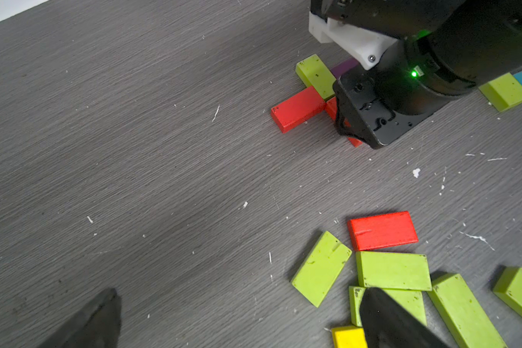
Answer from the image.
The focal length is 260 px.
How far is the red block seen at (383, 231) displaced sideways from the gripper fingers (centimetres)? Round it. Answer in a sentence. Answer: Measured left/right from the fingertips, the red block seen at (383, 231) sits 14 cm right.
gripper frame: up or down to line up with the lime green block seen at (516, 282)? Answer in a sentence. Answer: In the tool frame, pointing straight at the lime green block seen at (516, 282) requires the gripper to move down.
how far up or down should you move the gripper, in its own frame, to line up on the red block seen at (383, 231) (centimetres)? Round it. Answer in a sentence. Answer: For the arm to point straight at the red block seen at (383, 231), its up/down shift in the gripper's own frame is 8 cm down.
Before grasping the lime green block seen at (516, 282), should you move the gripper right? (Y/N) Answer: Y
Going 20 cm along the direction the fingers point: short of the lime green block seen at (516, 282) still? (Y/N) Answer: N
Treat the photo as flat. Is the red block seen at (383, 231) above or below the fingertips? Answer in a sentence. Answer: In the photo, the red block seen at (383, 231) is above the fingertips.
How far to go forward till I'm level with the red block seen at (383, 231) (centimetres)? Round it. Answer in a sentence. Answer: Along the gripper's pointing direction, the red block seen at (383, 231) lies ahead of the fingertips by 13 cm.
